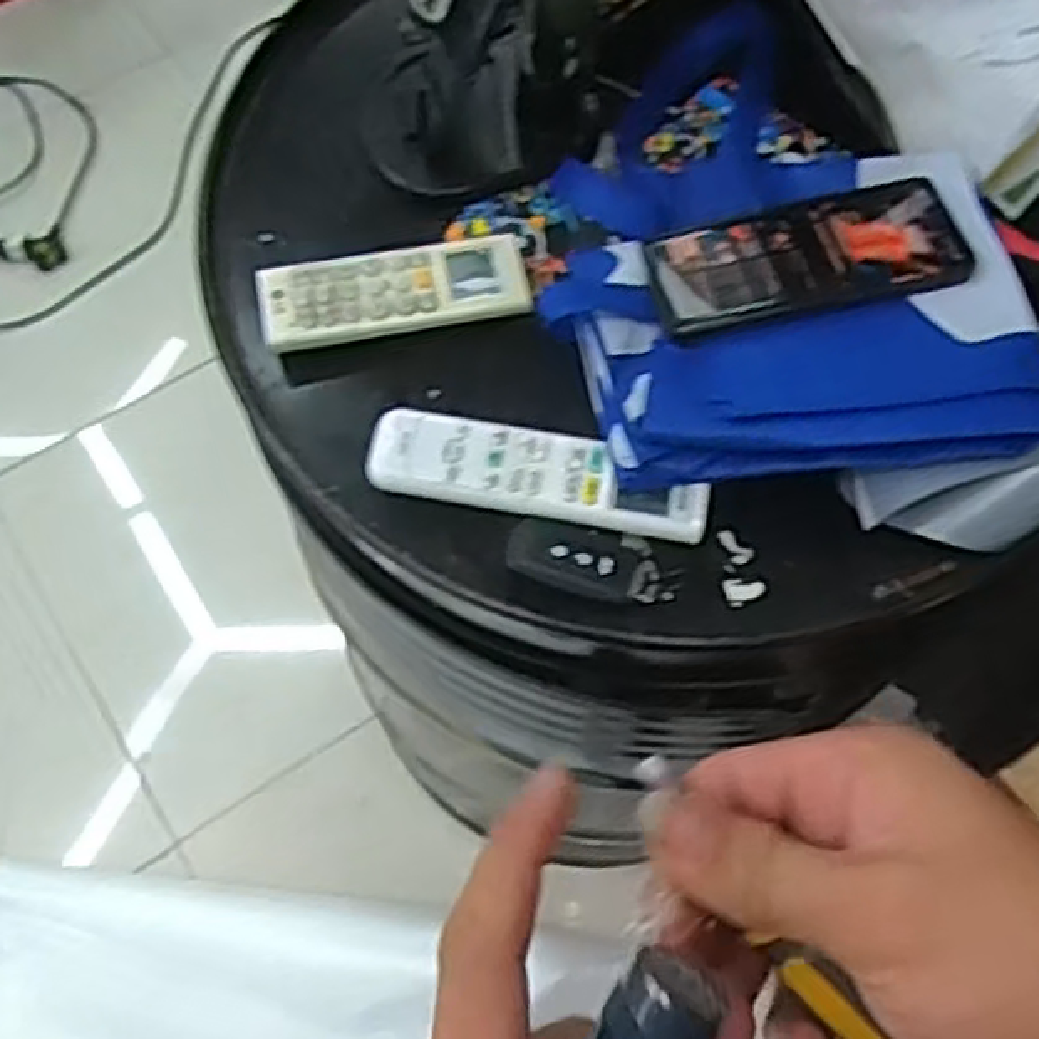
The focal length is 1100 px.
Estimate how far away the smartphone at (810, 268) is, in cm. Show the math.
Opposite edges: (653, 291), (958, 226)
Actual size across the line of sight ≈ 17.2 cm
Size in the image = √((958 - 653)² + (291 - 226)²) = 312 px
Distance from the camera = focal length × actual size / size in the image = 1100 × 17.2 / 312 = 60.6 cm
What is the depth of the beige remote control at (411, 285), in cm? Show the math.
Opposite edges: (259, 313), (527, 273)
Actual size across the line of sight ≈ 15.5 cm
Size in the image = √((527 - 259)² + (313 - 273)²) = 271 px
Distance from the camera = focal length × actual size / size in the image = 1100 × 15.5 / 271 = 62.9 cm
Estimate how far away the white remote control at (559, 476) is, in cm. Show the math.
Opposite edges: (370, 444), (708, 504)
Actual size across the line of sight ≈ 18.3 cm
Size in the image = √((708 - 370)² + (504 - 444)²) = 343 px
Distance from the camera = focal length × actual size / size in the image = 1100 × 18.3 / 343 = 58.7 cm
